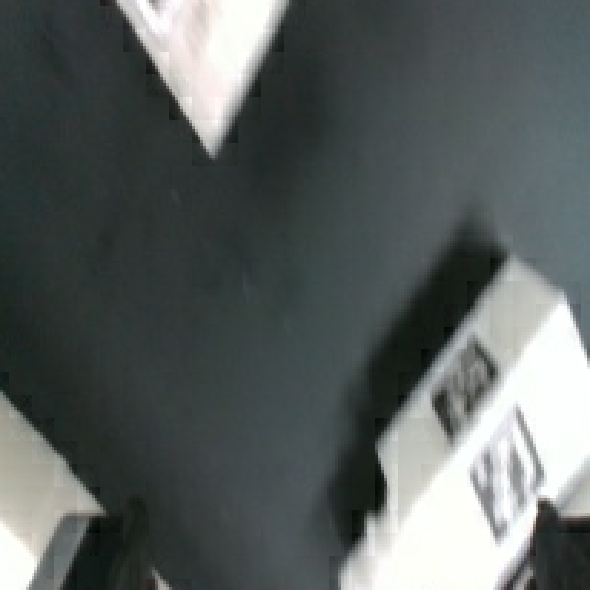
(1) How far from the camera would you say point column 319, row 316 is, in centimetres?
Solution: Somewhere near 18.0 cm.
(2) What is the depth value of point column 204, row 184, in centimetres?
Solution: It's 16.7 cm away.
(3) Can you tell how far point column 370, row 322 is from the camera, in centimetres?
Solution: I'd estimate 18.2 cm.
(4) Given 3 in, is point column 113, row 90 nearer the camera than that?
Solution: no
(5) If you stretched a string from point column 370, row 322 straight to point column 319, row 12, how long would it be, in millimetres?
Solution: They're about 70 mm apart.
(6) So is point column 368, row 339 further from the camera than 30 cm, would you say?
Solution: no
